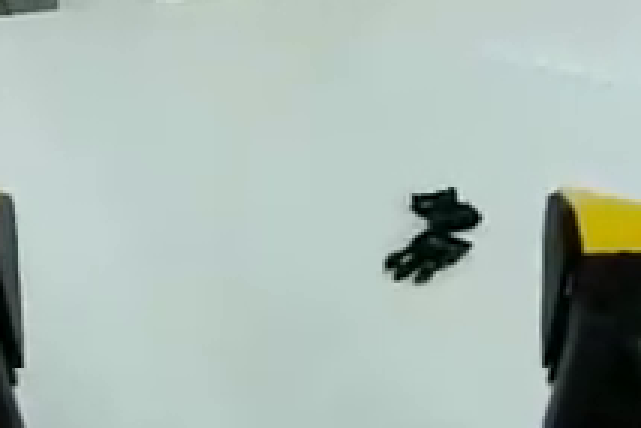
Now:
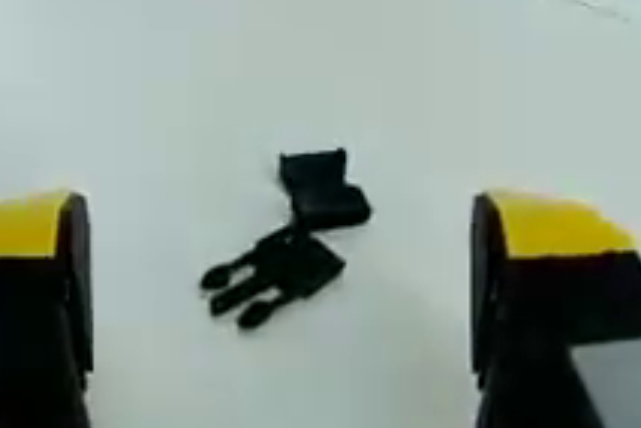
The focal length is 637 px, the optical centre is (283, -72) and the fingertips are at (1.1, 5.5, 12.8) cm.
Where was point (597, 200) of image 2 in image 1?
out of view
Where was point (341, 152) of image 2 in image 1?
[452, 188]
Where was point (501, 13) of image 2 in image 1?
[537, 98]
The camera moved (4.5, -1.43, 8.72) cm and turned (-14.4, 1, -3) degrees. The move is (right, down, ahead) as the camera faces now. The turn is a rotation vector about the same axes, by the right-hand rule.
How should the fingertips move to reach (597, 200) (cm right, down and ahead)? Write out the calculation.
Match in image 1: out of view, so can't triangulate
Estimated depth ≈ 15.7 cm
Right of the camera ≈ 9.2 cm
Down from the camera ≈ 7.9 cm
Offset = (right, down, depth) − fingertips = (9.2, 7.9, 15.7) − (1.1, 5.5, 12.8) = (8.1, 2.4, 2.9) cm
Would closing now pinch that exact spot? no
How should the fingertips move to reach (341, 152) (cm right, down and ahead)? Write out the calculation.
Match in image 1: (452, 188)
Lens distortion: too large to triangulate
Estimated depth ≈ 17.1 cm
Right of the camera ≈ 1.6 cm
Down from the camera ≈ 6.3 cm
Offset = (right, down, depth) − fingertips = (1.6, 6.3, 17.1) − (1.1, 5.5, 12.8) = (0.5, 0.8, 4.3) cm
Would closing now pinch that exact spot? no
